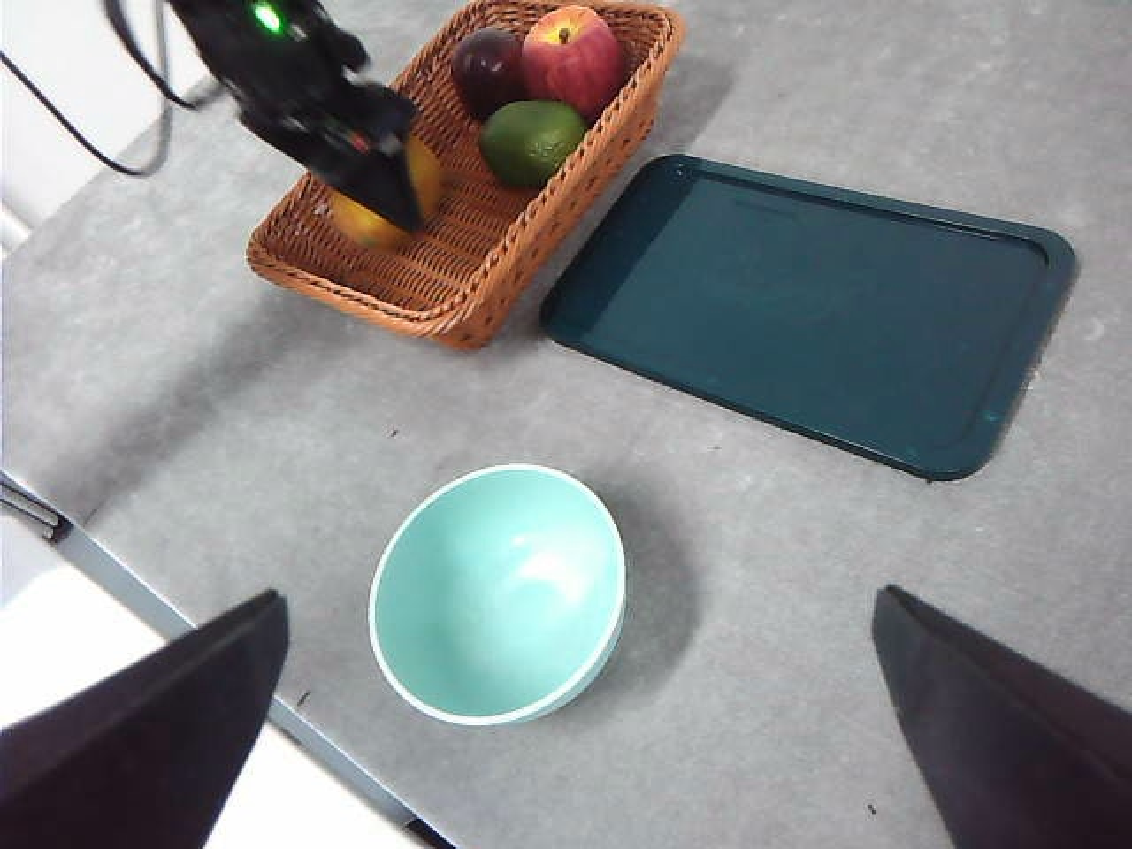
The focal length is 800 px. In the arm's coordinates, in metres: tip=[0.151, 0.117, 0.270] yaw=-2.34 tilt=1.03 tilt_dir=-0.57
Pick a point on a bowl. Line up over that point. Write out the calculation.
Bowl: at (497, 593)
Going straight down, the gripper lands: below the image
Error right in the image ≈ -0.123 m
Error up in the image ≈ 0.121 m
Image right, in the arm's axes = (cos(yaw), sin(yaw)) = (cos(-2.34), sin(-2.34)) = (-0.696, -0.718)
Image up, in the arm's axes = (-sin(yaw), cos(yaw)) = (0.718, -0.696)
Move = error right × image right + error up × image up = -0.123 × (-0.696, -0.718) + 0.121 × (0.718, -0.696) = (0.172, 0.004) m
New position = tip + move = (0.151, 0.117) + (0.172, 0.004) = (0.323, 0.121) m
Length of the move = √(0.172² + 0.004²) = 0.172 m
Lined up already (within 0.02 m)? 0.172 ≥ 0.02, so no
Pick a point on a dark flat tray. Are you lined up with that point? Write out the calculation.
Dark flat tray: at (816, 308)
Going straight down, the gripper lands: below the image
Error right in the image ≈ 0.061 m
Error up in the image ≈ 0.268 m
Image right, in the arm's axes = (cos(yaw), sin(yaw)) = (cos(-2.34), sin(-2.34)) = (-0.696, -0.718)
Image up, in the arm's axes = (-sin(yaw), cos(yaw)) = (0.718, -0.696)
Move = error right × image right + error up × image up = 0.061 × (-0.696, -0.718) + 0.268 × (0.718, -0.696) = (0.150, -0.230) m
New position = tip + move = (0.151, 0.117) + (0.150, -0.230) = (0.301, -0.113) m
Length of the move = √(0.150² + (-0.230)²) = 0.275 m
Lined up (within 0.02 m)? 0.275 ≥ 0.02, so no
